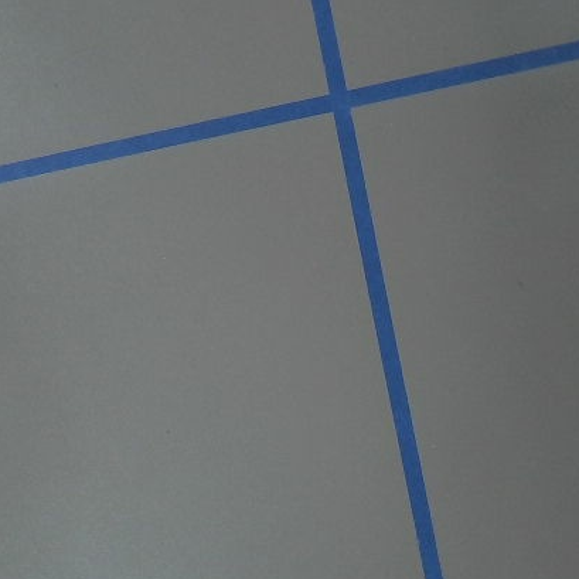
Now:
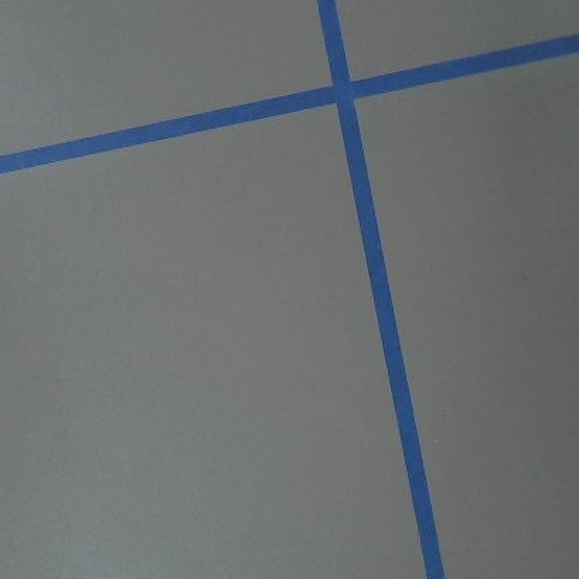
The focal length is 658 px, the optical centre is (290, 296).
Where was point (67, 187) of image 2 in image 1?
[66, 196]
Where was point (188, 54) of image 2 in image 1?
[186, 64]
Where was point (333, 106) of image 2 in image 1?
[330, 115]
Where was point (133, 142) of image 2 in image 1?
[132, 151]
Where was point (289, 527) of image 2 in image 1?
[288, 532]
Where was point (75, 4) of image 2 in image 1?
[74, 15]
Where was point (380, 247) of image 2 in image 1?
[377, 253]
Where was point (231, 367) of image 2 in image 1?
[230, 373]
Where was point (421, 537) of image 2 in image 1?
[419, 541]
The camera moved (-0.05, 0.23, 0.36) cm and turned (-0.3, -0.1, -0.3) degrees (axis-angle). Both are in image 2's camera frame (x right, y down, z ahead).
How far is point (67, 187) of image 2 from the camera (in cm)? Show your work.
In image 1: (66, 196)
Lens distortion: small
With the camera's turn undone = (66, 196) rotated by (0.3, 0.1, 0.3) degrees = (68, 191)
Disparity in y = 191 - 187 = 4 px, too small to triangulate
Estimated depth: about 38.1 cm
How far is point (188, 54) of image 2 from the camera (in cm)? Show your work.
In image 1: (186, 64)
Lens distortion: small
With the camera's turn undone = (186, 64) rotated by (0.3, 0.1, 0.3) degrees = (188, 60)
Disparity in y = 60 - 54 = 6 px, too small to triangulate
Estimated depth: about 37.3 cm
